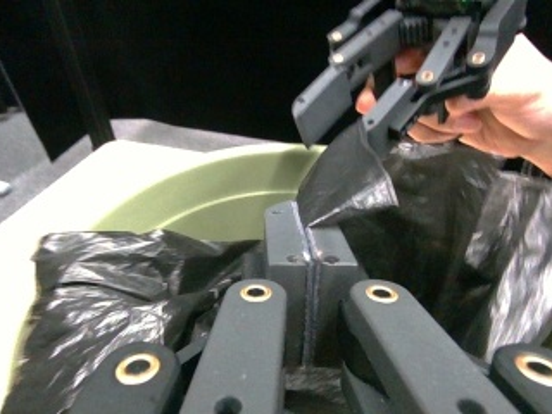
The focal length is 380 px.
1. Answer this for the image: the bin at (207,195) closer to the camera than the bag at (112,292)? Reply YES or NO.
NO.
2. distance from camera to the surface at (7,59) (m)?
1.216 metres.
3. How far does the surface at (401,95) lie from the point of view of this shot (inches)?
6.6 inches.
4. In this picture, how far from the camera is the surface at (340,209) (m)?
0.104 metres.
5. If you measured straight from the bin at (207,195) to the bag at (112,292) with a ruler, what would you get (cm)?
14.1 centimetres.
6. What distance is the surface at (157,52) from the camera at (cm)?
142.7 centimetres.
